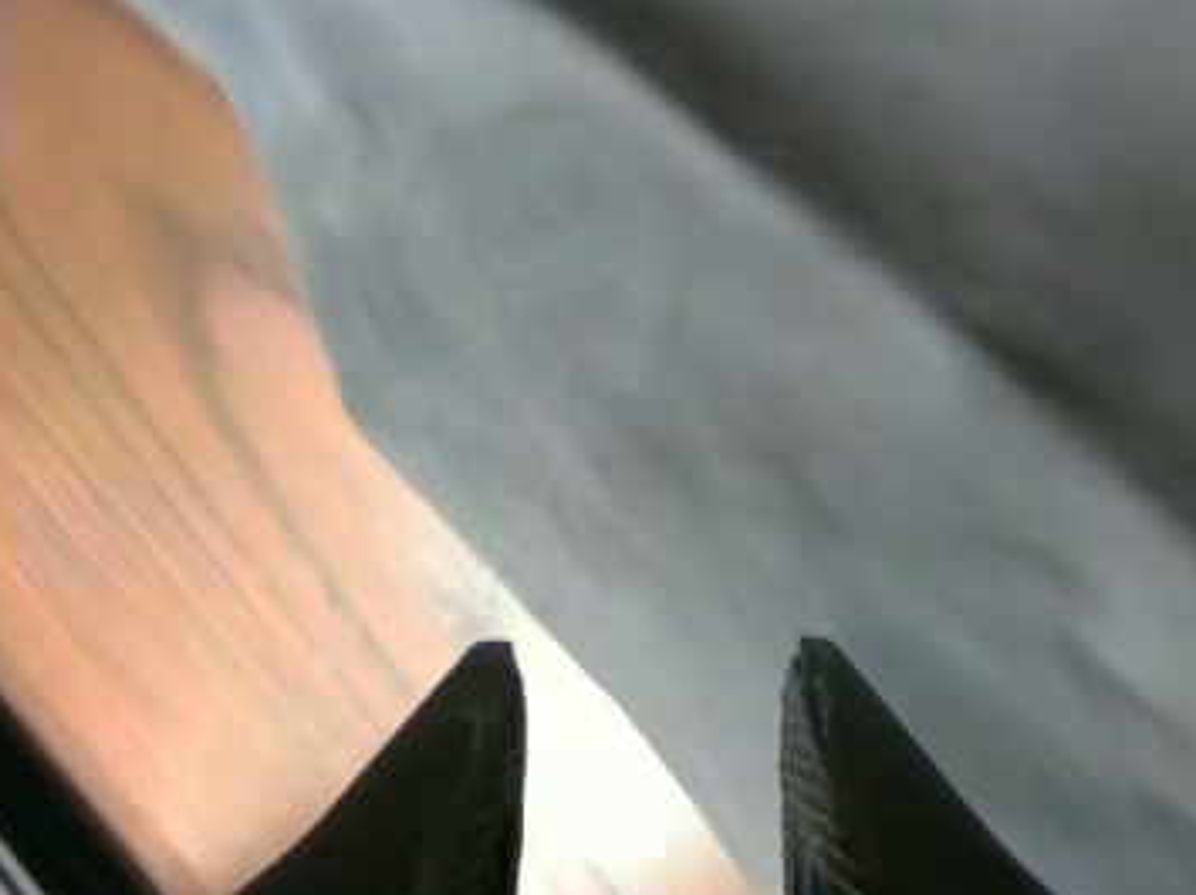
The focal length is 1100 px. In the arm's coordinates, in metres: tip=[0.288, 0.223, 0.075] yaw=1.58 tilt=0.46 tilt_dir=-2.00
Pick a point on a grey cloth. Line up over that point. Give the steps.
Grey cloth: at (1106, 231)
Where the gripper would land: (890, 420)
Error right in the image ≈ 0.029 m
Error up in the image ≈ 0.033 m
Image right, in the arm's axes = (cos(yaw), sin(yaw)) = (cos(1.58), sin(1.58)) = (-0.009, 1.000)
Image up, in the arm's axes = (-sin(yaw), cos(yaw)) = (-1.000, -0.009)
Move = error right × image right + error up × image up = 0.029 × (-0.009, 1.000) + 0.033 × (-1.000, -0.009) = (-0.033, 0.029) m
Goal = tip + move = (0.288, 0.223) + (-0.033, 0.029) = (0.255, 0.252) m
Length of the move = √((-0.033)² + 0.029²) = 0.044 m
Lined up before moving (within 0.02 m)? 0.044 ≥ 0.02, so no
